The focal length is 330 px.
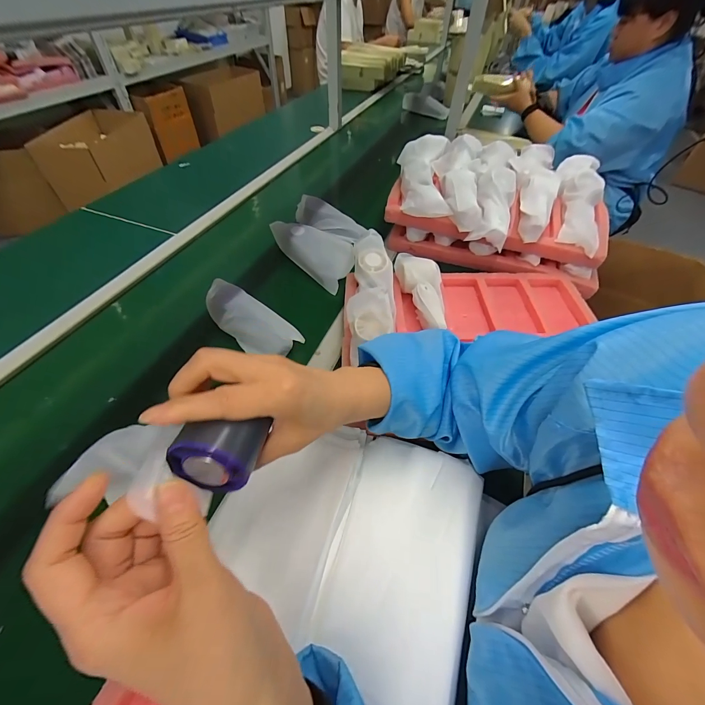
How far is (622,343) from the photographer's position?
0.694ft

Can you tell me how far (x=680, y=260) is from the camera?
101.3 cm

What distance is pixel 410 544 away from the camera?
0.32m

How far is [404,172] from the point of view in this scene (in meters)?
0.68

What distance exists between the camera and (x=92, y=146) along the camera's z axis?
70.26 inches

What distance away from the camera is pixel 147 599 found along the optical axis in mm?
153

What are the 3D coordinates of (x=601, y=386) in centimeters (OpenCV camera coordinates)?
(14.3, 2.0, 18.7)

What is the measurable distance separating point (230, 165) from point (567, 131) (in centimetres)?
102.4

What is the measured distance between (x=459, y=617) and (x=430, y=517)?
8.2 centimetres

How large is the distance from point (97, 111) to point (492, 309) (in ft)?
7.48

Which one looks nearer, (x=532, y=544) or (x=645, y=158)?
(x=532, y=544)

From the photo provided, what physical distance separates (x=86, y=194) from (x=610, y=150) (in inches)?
89.58

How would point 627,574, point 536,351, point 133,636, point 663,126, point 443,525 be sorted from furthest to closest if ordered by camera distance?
1. point 663,126
2. point 443,525
3. point 536,351
4. point 627,574
5. point 133,636

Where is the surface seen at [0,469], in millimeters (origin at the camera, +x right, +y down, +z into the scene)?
(-432, 143, 399)

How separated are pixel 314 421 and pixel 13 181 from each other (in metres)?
2.14

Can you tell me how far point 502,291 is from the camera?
0.63 m

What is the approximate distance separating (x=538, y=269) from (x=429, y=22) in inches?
93.24

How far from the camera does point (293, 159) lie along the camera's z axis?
3.059ft

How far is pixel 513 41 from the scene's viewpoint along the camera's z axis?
5.423 ft

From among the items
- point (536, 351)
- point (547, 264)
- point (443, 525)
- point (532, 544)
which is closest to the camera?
point (532, 544)

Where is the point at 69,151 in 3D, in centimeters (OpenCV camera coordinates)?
(-129.3, -91.9, 148.4)

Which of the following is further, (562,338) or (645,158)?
(645,158)

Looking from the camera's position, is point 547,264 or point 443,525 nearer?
point 443,525
